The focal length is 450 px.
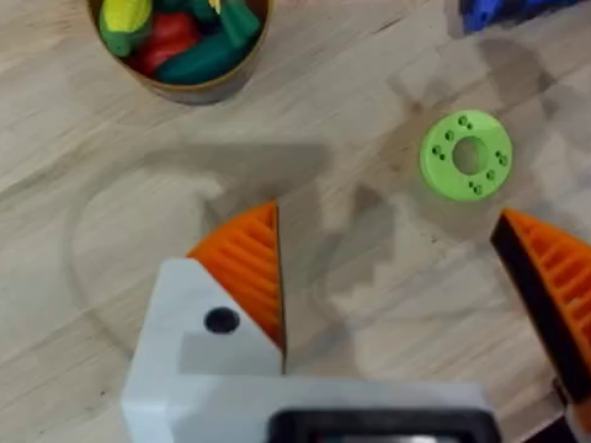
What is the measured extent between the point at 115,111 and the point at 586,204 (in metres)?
0.486

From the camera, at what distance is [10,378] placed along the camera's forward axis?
0.412 meters

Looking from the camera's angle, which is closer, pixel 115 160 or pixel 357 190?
pixel 115 160

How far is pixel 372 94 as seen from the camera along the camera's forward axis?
1.466 feet

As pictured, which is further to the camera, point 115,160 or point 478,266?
point 478,266

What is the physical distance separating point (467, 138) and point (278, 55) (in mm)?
202

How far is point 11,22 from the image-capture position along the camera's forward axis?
0.399 meters

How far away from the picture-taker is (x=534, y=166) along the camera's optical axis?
18.59 inches

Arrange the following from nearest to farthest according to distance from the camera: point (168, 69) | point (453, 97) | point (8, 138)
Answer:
point (168, 69) < point (8, 138) < point (453, 97)

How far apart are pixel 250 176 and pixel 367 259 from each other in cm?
14.3

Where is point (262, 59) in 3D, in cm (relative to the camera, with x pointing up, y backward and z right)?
(15.6, -43.2, -3.2)

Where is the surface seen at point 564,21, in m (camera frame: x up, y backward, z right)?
(0.204, -0.470, 0.274)

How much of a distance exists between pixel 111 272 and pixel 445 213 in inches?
13.15

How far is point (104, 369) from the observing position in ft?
1.387

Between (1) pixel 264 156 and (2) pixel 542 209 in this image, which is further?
(2) pixel 542 209

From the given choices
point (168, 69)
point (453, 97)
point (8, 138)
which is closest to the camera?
point (168, 69)

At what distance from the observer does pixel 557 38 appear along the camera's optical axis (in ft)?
1.540

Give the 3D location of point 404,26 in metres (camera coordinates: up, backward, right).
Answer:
(0.192, -0.448, 0.107)

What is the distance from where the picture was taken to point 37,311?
413 millimetres

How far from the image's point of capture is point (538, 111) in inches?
18.51

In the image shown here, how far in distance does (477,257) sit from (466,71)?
18.8cm

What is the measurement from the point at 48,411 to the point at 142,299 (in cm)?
13.8

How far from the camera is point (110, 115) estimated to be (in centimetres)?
41.4
